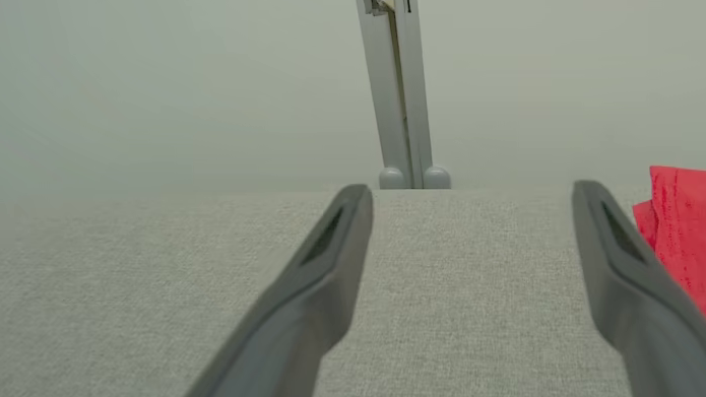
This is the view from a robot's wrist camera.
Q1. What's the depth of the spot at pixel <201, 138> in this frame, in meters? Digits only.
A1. 0.832

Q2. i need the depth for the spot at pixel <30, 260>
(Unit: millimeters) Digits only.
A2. 442

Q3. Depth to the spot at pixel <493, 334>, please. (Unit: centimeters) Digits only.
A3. 27.6

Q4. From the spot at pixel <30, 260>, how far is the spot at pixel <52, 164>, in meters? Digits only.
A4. 0.582

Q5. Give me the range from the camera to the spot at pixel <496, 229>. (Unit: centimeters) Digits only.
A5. 36.5

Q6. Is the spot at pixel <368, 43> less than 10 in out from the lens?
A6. No.

